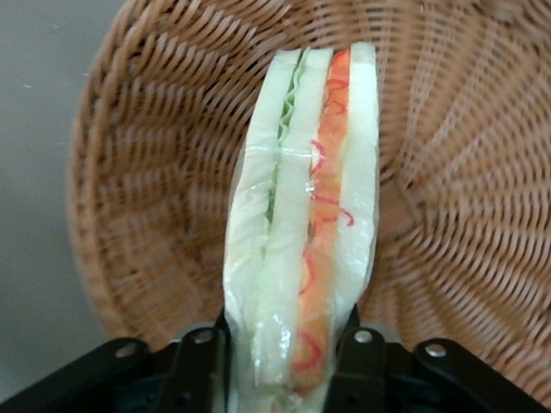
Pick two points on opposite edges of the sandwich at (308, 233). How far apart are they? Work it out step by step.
Actual size ~ 4.9 cm
Edges: (227, 227), (375, 238)
Size in pixels = sqrt((375 - 227)**2 + (238 - 227)**2) = 148 px
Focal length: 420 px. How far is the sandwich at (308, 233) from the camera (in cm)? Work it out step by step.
Depth = focal length * actual size / size in pixels = 420 * 4.9 / 148 = 13.9 cm
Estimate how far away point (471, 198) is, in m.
0.221
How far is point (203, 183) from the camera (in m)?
0.232
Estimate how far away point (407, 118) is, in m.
0.216
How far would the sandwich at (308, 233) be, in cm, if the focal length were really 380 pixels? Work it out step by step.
Depth = focal length * actual size / size in pixels = 380 * 4.9 / 148 = 12.6 cm
